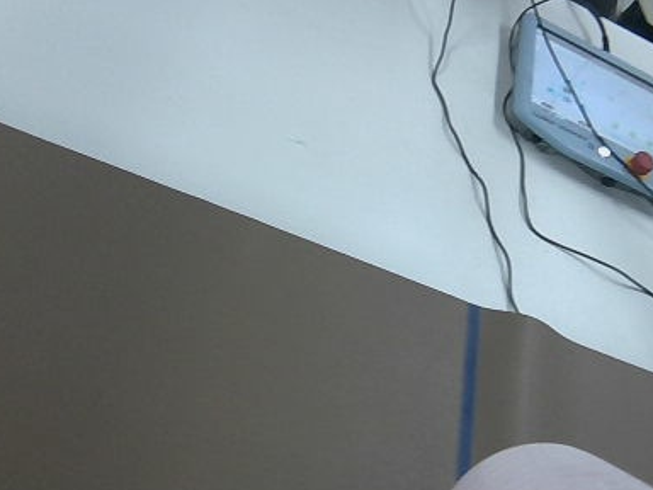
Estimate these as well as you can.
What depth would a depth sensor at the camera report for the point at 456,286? approximately 77.4 centimetres
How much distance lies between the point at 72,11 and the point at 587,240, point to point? approximately 59.2 centimetres
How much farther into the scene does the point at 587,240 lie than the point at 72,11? approximately 12.7 centimetres
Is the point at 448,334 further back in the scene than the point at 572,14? no
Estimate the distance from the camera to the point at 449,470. approximately 53.6 centimetres
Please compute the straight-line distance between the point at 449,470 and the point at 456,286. approximately 26.8 centimetres
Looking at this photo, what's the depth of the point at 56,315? approximately 48.8 centimetres
